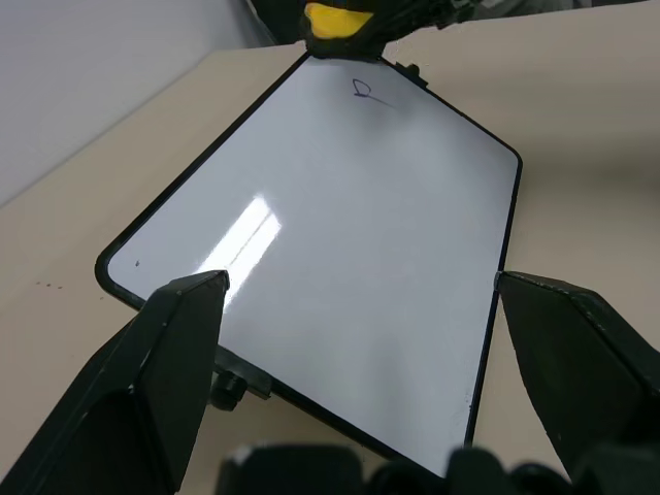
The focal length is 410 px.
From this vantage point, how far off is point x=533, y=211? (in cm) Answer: Approximately 31.6 centimeters.
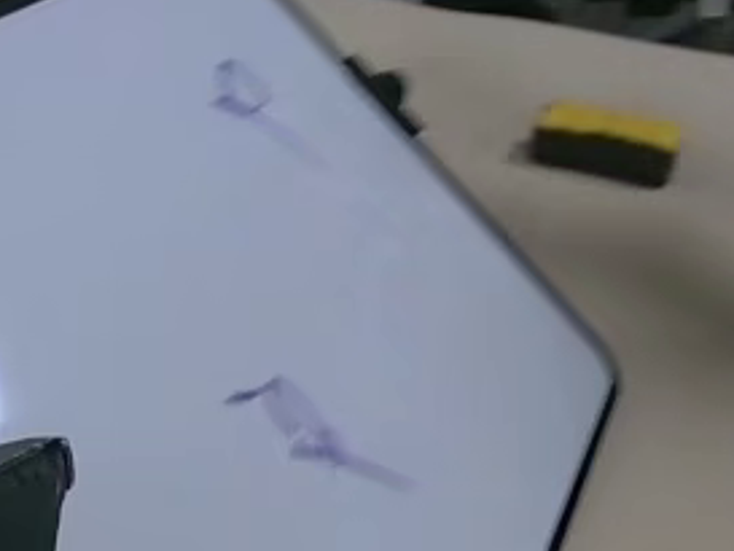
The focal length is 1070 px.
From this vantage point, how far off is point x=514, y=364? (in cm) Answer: Approximately 31.0 centimeters.
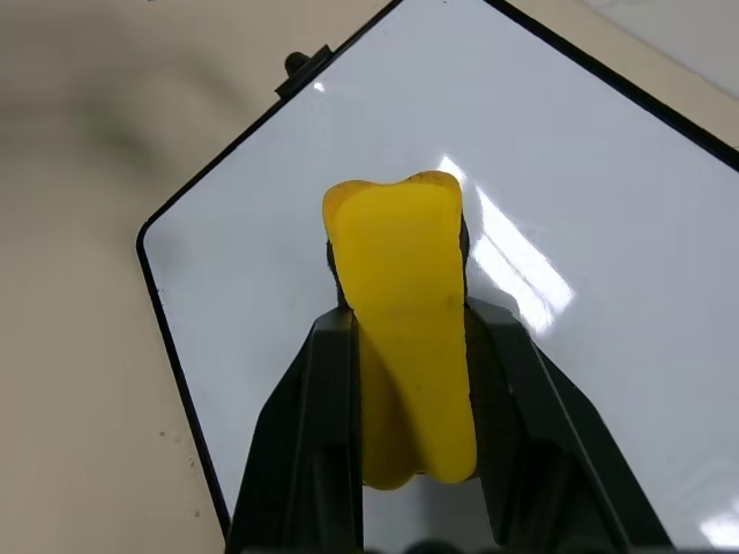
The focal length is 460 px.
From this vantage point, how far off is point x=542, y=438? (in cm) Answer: Approximately 6.2 centimeters.
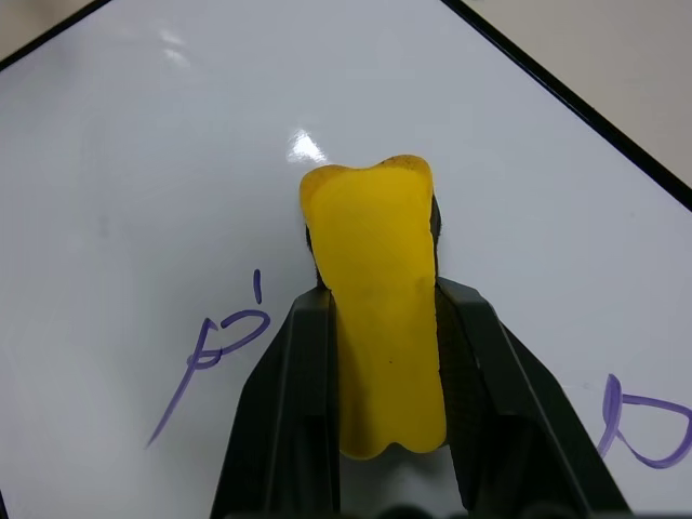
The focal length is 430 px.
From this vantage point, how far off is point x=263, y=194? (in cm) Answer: Approximately 13.9 centimeters.
